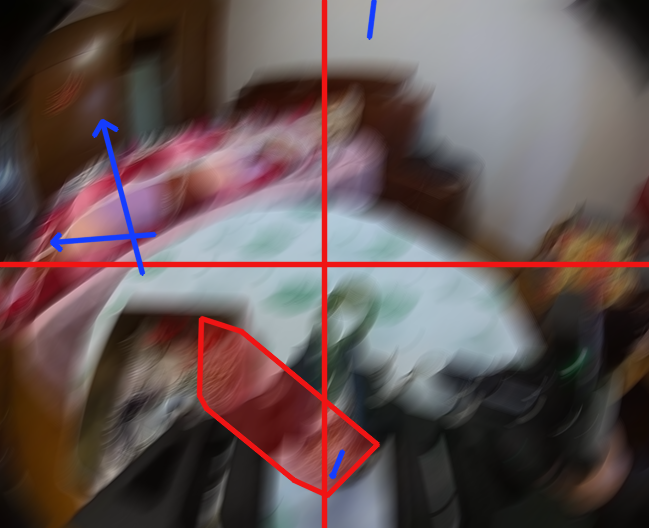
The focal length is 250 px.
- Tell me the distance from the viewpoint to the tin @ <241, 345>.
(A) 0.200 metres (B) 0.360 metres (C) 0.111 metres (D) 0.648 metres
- (A)
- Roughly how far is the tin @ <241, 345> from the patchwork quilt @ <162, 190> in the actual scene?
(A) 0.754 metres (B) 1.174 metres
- (A)
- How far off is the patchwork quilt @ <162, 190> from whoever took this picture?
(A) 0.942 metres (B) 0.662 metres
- (B)
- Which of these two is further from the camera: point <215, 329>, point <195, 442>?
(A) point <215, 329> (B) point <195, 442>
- (A)
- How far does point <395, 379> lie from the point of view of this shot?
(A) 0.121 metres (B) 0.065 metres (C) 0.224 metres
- (C)
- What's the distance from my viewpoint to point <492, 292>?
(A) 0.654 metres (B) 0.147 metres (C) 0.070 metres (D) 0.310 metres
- (D)
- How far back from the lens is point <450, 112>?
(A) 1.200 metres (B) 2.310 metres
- (A)
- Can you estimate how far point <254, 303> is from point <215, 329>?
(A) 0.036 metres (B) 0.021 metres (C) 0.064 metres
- (C)
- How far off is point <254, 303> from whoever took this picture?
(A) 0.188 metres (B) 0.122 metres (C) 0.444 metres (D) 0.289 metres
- (D)
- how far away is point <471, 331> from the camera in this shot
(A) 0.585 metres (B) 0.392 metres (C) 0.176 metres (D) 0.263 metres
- (D)
